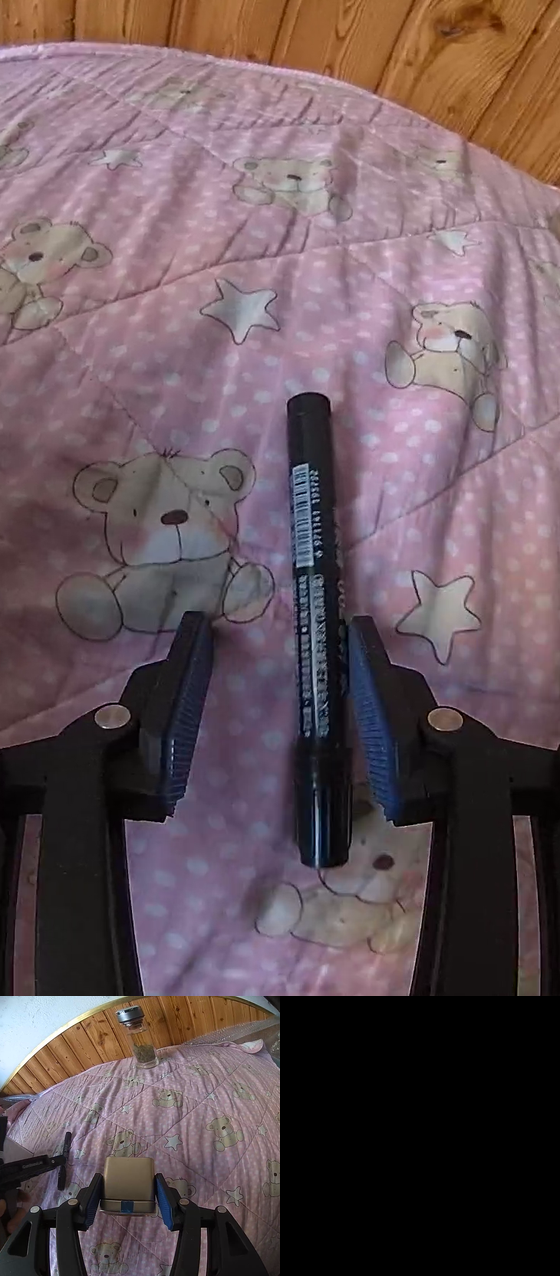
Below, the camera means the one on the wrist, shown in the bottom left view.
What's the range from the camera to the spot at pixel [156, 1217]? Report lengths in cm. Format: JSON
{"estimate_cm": 14.5}

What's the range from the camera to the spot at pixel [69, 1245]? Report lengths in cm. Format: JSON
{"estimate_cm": 3.8}

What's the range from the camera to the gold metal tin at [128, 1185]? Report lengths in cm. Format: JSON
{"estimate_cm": 10.5}

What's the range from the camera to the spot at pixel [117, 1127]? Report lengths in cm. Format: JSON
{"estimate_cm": 24.8}

